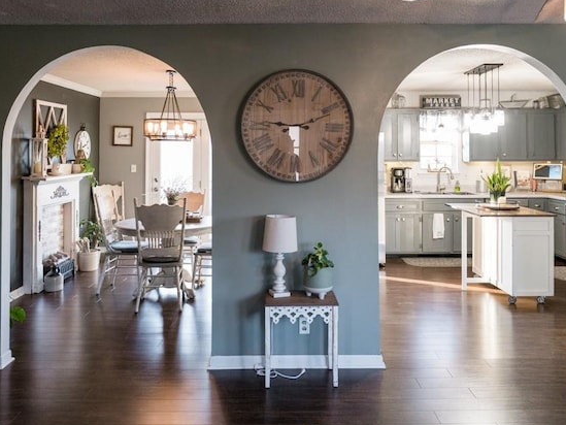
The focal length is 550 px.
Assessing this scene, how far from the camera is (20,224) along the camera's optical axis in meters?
5.87

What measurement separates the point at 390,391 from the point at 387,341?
95cm

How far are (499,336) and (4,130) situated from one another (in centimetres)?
393

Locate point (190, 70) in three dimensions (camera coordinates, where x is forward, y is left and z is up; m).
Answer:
(3.66, 0.61, 0.94)

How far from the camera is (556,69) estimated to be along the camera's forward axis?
367 centimetres

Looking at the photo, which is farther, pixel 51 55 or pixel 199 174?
pixel 199 174

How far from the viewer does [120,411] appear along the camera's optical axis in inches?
121

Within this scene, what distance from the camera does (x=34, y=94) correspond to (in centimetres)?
612

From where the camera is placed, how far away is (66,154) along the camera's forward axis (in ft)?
22.9

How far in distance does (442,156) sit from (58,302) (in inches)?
231

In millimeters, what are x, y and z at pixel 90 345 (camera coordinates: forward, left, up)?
(4188, 1453, -999)

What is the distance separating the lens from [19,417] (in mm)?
2988

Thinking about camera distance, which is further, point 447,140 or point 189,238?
point 447,140

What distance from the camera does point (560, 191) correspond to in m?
8.08

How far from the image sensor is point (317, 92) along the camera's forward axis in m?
3.64

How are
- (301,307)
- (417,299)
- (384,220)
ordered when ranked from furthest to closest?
1. (384,220)
2. (417,299)
3. (301,307)

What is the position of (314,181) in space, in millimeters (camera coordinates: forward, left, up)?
(3697, -215, 211)

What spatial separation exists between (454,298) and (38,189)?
4504mm

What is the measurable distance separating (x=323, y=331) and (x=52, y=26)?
107 inches

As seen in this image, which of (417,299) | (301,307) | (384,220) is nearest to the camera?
(301,307)

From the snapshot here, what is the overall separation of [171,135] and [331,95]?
110 inches

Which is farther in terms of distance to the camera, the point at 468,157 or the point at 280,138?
the point at 468,157

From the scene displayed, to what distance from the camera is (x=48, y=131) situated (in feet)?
21.0
